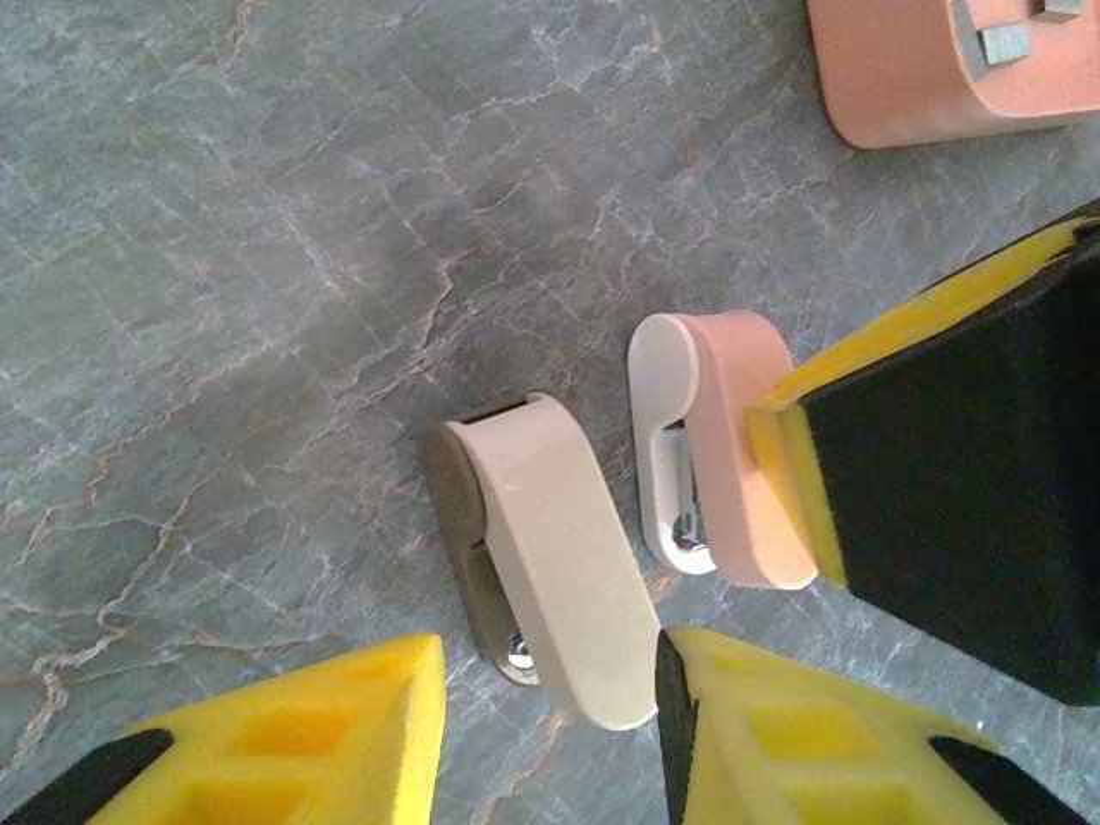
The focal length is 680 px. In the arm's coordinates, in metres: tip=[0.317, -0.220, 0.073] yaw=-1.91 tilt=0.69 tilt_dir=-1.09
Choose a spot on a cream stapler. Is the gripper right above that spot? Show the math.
Cream stapler: at (550, 550)
Going straight down, the gripper lands at: (415, 582)
Error right in the image: about 0.014 m
Error up in the image: about 0.010 m
Image right, in the arm's axes = (cos(yaw), sin(yaw)) = (cos(-1.91), sin(-1.91)) = (-0.333, -0.943)
Image up, in the arm's axes = (-sin(yaw), cos(yaw)) = (0.943, -0.333)
Move = error right * image right + error up * image up = 0.014 * (-0.333, -0.943) + 0.010 * (0.943, -0.333) = (0.005, -0.017) m
Goal = tip + move = (0.317, -0.220) + (0.005, -0.017) = (0.322, -0.237) m
Length of the move = sqrt(0.005^2 + (-0.017)^2) = 0.018 m
Lined up (within 0.02 m)? 0.018 < 0.02, so yes
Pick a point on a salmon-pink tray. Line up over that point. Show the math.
Salmon-pink tray: at (894, 86)
Going straight down, the gripper lands at: (415, 582)
Error right in the image: about 0.125 m
Error up in the image: about 0.125 m
Image right, in the arm's axes = (cos(yaw), sin(yaw)) = (cos(-1.91), sin(-1.91)) = (-0.333, -0.943)
Image up, in the arm's axes = (-sin(yaw), cos(yaw)) = (0.943, -0.333)
Move = error right * image right + error up * image up = 0.125 * (-0.333, -0.943) + 0.125 * (0.943, -0.333) = (0.076, -0.160) m
Goal = tip + move = (0.317, -0.220) + (0.076, -0.160) = (0.393, -0.380) m
Length of the move = sqrt(0.076^2 + (-0.160)^2) = 0.177 m
Lined up to begin with (within 0.02 m)? 0.177 >= 0.02, so no
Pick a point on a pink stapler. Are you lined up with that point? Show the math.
Pink stapler: at (741, 456)
Going straight down, the gripper lands at: (415, 582)
Error right in the image: about 0.060 m
Error up in the image: about 0.026 m
Image right, in the arm's axes = (cos(yaw), sin(yaw)) = (cos(-1.91), sin(-1.91)) = (-0.333, -0.943)
Image up, in the arm's axes = (-sin(yaw), cos(yaw)) = (0.943, -0.333)
Move = error right * image right + error up * image up = 0.060 * (-0.333, -0.943) + 0.026 * (0.943, -0.333) = (0.005, -0.065) m
Goal = tip + move = (0.317, -0.220) + (0.005, -0.065) = (0.322, -0.285) m
Length of the move = sqrt(0.005^2 + (-0.065)^2) = 0.065 m
Lined up (within 0.02 m)? 0.065 >= 0.02, so no
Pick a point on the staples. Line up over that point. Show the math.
Staples: at (1004, 38)
Going straight down, the gripper lands at: (415, 582)
Error right in the image: about 0.211 m
Error up in the image: about 0.169 m
Image right, in the arm's axes = (cos(yaw), sin(yaw)) = (cos(-1.91), sin(-1.91)) = (-0.333, -0.943)
Image up, in the arm's axes = (-sin(yaw), cos(yaw)) = (0.943, -0.333)
Move = error right * image right + error up * image up = 0.211 * (-0.333, -0.943) + 0.169 * (0.943, -0.333) = (0.089, -0.255) m
Goal = tip + move = (0.317, -0.220) + (0.089, -0.255) = (0.406, -0.475) m
Length of the move = sqrt(0.089^2 + (-0.255)^2) = 0.270 m
Lined up to begin with (within 0.02 m)? 0.270 >= 0.02, so no
